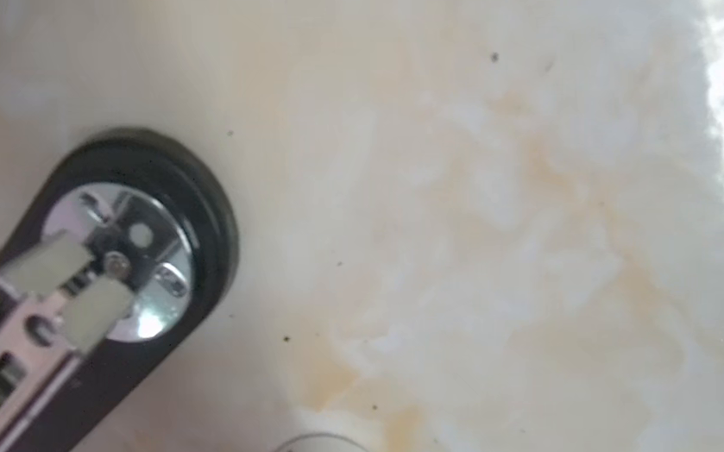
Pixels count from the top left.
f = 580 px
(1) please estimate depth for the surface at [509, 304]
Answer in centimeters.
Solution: Approximately 11.0 cm.
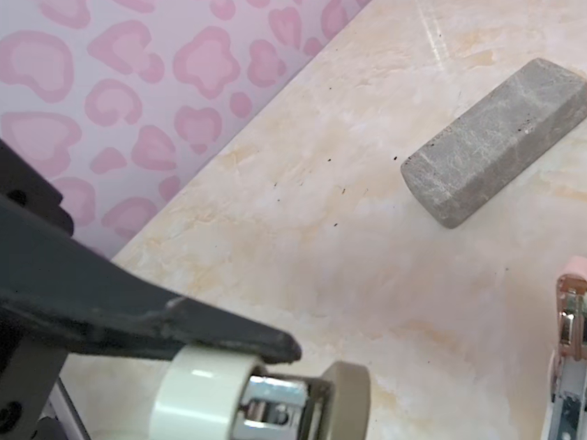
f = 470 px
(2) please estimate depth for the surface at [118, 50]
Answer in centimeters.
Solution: Approximately 64.2 cm.
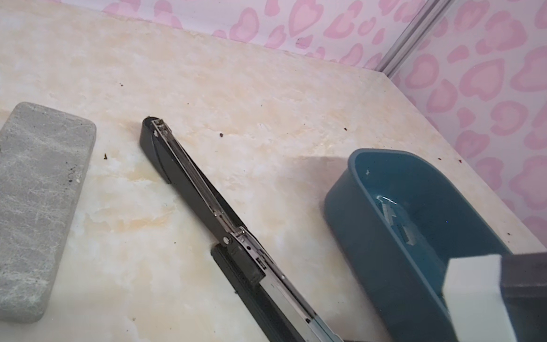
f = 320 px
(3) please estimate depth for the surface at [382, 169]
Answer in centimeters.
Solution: Approximately 42.8 cm.
